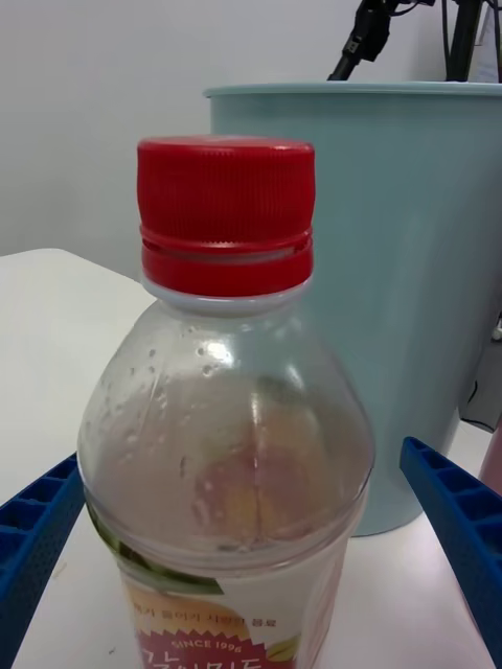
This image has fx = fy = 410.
> Quick one: depth of the surface at 208,48?
1.403 m
> Quick one: the surface at 118,213 nearer the lens than the surface at 32,203? (yes/no)
no
> How much extra distance from the camera does the surface at 124,154 have compared with the surface at 37,94?
0.238 m
> Which is at less depth: the surface at 58,382 or the surface at 17,50?
the surface at 58,382
> what is distance between the surface at 58,382 and the surface at 118,213
1.136 m
